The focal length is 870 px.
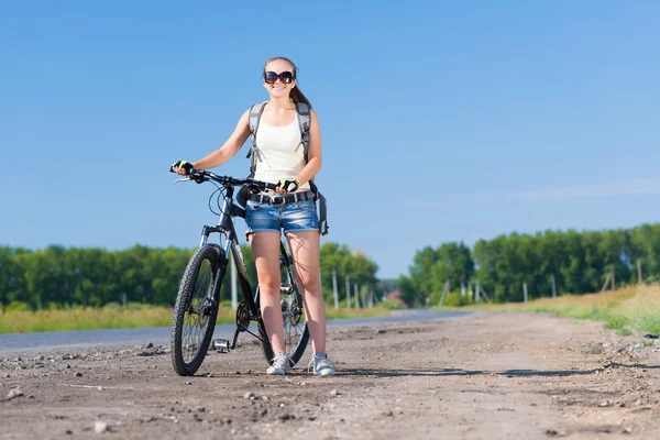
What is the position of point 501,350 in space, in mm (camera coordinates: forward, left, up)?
(10312, -2026, -1544)

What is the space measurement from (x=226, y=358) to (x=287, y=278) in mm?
1830

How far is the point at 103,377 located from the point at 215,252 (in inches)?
46.9

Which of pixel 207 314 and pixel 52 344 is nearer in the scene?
pixel 207 314

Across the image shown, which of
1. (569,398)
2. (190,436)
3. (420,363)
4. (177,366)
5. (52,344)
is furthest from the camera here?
(52,344)

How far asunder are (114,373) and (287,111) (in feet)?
7.89

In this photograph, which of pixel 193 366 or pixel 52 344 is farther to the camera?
pixel 52 344

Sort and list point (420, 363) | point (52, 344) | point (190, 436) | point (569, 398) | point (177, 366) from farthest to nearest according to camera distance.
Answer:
point (52, 344) > point (420, 363) > point (177, 366) > point (569, 398) > point (190, 436)

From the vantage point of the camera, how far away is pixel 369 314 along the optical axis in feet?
209

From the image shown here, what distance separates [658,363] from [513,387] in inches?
122

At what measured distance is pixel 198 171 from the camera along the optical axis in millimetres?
6180

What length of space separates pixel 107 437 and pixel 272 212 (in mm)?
3042

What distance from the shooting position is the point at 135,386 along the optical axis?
547cm

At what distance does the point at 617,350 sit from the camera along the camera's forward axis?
33.1 feet

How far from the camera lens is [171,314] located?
31359mm

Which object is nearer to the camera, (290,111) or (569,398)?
(569,398)

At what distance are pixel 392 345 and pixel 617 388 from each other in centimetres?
618

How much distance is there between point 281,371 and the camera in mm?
6418

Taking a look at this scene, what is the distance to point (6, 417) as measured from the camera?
158 inches

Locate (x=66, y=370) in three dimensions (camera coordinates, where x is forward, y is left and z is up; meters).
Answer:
(7.12, 2.16, -1.23)

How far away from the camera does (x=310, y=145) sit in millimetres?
6359

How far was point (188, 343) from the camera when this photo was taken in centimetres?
620

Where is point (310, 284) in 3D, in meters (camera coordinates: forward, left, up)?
(6.64, 0.15, -0.49)
